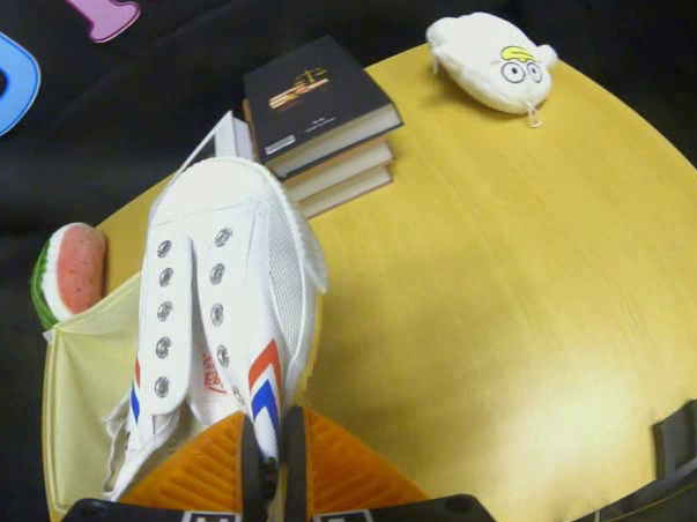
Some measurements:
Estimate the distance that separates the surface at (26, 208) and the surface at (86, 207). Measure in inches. Around 6.6 in.
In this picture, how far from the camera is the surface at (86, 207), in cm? Depth: 75.6 cm.
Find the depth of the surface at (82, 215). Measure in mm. Around 766 mm.
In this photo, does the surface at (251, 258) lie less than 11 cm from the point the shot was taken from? Nope
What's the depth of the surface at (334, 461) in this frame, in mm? I'd say 99 mm.
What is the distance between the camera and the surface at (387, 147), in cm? The camera is 43.6 cm from the surface at (387, 147).
